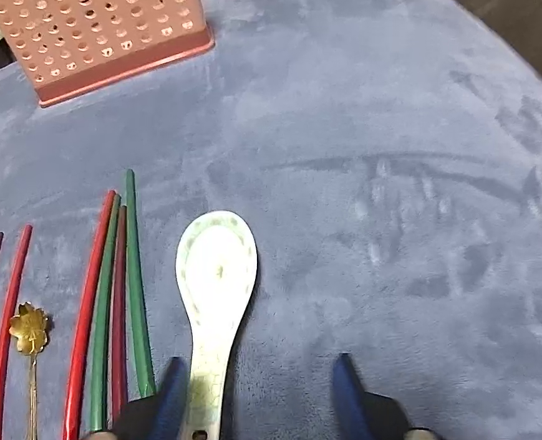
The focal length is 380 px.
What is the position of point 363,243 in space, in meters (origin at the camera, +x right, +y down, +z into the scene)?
(0.044, 0.011, 0.183)

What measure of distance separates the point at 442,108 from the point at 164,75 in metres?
0.231

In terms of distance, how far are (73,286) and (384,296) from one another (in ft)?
0.529

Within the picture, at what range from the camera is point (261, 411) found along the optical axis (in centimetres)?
14.0

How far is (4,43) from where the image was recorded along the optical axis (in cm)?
61.3

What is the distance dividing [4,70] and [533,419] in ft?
2.290

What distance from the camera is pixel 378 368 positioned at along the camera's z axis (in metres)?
0.144

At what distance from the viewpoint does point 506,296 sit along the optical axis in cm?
15.4

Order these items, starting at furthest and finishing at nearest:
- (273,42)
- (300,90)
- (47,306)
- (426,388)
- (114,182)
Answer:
(273,42), (300,90), (114,182), (47,306), (426,388)

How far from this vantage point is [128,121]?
0.923 ft

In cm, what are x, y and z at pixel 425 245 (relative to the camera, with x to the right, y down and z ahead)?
(7.5, 1.1, 17.8)

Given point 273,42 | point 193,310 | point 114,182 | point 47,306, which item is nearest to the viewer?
point 193,310

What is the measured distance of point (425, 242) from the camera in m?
0.179

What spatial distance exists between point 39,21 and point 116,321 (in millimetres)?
281

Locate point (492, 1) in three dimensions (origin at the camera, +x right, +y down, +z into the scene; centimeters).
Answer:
(45.7, -47.5, 61.7)

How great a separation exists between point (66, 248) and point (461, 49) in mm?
357

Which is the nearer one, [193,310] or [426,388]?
[426,388]

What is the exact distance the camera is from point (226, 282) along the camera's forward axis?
6.63 inches

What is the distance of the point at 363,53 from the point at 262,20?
12.7 centimetres

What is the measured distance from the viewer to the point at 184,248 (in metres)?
0.178

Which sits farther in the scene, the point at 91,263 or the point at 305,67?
the point at 305,67

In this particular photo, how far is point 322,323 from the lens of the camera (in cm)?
16.0

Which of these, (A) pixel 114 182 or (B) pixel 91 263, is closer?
(B) pixel 91 263
